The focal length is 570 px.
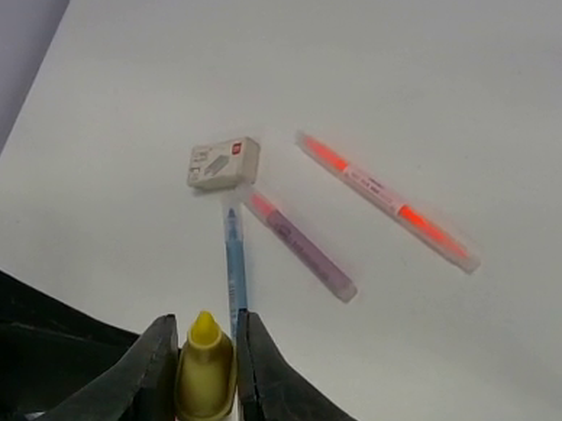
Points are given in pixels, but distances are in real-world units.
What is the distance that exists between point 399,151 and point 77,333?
0.246 metres

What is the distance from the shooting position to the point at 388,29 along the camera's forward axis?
390 mm

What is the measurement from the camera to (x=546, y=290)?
0.911 ft

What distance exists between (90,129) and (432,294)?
0.385 meters

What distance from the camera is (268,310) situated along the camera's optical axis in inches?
14.21

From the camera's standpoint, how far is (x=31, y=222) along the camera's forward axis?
55.9 centimetres

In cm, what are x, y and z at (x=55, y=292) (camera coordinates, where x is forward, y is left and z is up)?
(49.4, 20.2, -7.4)

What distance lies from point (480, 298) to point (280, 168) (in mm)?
163

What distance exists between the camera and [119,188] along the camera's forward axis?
0.493 metres

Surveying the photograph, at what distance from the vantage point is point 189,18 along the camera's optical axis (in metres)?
0.524

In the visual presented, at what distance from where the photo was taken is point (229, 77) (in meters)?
0.463

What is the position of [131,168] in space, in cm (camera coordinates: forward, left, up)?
(49.5, 13.1, 3.7)

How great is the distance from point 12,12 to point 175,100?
30.6 centimetres

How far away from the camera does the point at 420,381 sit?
293 millimetres

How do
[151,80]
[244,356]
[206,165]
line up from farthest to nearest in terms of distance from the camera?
1. [151,80]
2. [206,165]
3. [244,356]

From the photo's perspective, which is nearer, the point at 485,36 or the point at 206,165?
the point at 485,36

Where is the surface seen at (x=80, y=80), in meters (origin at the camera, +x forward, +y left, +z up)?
(0.600, 0.213, 0.138)

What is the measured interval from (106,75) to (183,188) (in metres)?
0.198

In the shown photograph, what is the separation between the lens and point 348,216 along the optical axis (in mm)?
354

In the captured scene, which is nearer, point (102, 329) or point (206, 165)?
point (102, 329)

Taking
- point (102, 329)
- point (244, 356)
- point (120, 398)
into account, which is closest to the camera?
point (120, 398)

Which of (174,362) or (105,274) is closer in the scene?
(174,362)
